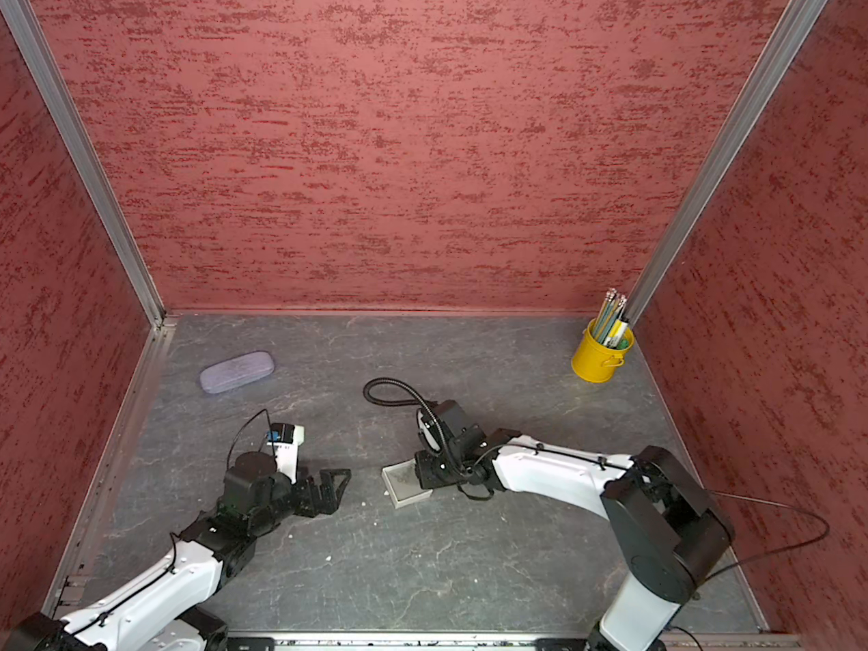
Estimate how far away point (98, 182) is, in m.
0.968
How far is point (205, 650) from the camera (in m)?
0.643
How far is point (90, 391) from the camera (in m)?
0.993
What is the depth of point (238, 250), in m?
1.121
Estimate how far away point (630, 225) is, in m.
1.070
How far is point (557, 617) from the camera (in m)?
0.808
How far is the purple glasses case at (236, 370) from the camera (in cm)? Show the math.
Edge pixels: (198, 383), (274, 358)
Actual size ≈ 17.1 cm
Size in the image = √((274 - 198)² + (383 - 358)²) = 80 px
Focal length ≈ 490 px
Depth = focal length × actual size / size in the image = 490 × 17.1 / 80 = 104.7 cm
